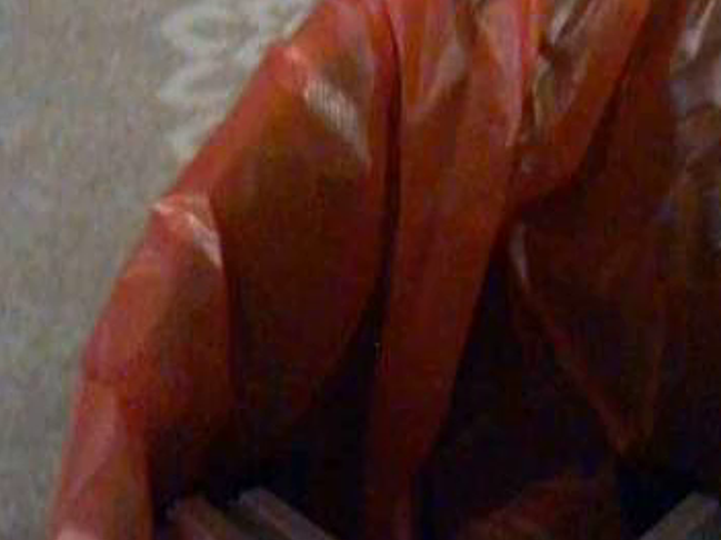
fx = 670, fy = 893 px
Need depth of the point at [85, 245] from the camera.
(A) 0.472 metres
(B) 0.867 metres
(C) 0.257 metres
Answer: (A) 0.472 metres
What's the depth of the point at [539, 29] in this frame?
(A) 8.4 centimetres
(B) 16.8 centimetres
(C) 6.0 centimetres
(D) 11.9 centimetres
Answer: (B) 16.8 centimetres
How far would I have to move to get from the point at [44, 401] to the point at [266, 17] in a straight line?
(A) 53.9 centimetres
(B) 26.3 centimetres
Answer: (B) 26.3 centimetres
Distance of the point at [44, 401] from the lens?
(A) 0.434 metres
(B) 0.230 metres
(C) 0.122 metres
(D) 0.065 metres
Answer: (A) 0.434 metres
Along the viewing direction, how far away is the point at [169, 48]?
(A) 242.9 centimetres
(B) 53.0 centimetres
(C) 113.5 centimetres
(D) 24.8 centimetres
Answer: (B) 53.0 centimetres
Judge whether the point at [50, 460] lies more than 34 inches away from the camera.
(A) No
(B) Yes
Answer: (A) No
